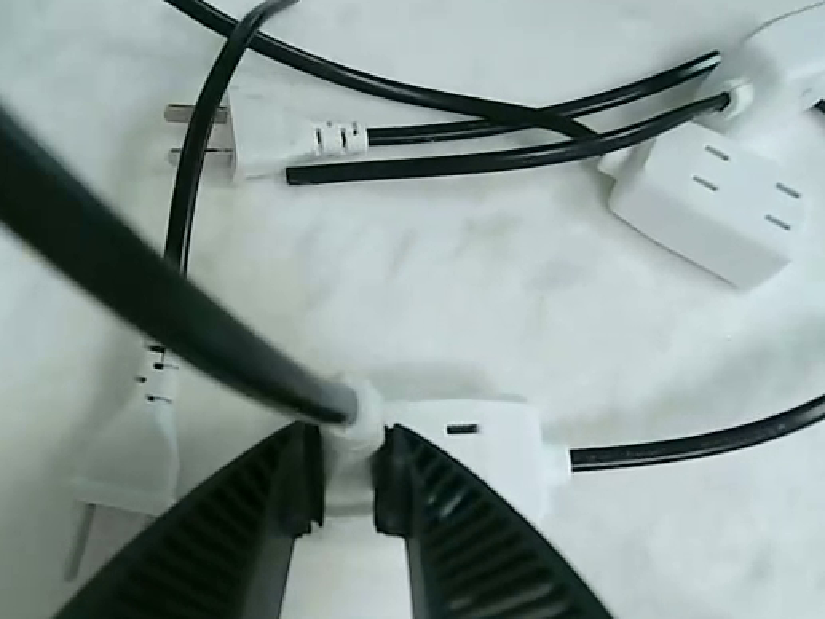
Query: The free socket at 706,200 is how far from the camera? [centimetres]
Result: 19.4 centimetres
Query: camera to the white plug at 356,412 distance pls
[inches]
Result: 4.9 inches
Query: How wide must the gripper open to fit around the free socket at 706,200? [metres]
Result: 0.034 metres
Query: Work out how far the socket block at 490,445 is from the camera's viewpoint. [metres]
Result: 0.161 metres
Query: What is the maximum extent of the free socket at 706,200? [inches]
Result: 1.9 inches
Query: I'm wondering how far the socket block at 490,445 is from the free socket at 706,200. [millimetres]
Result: 94 millimetres
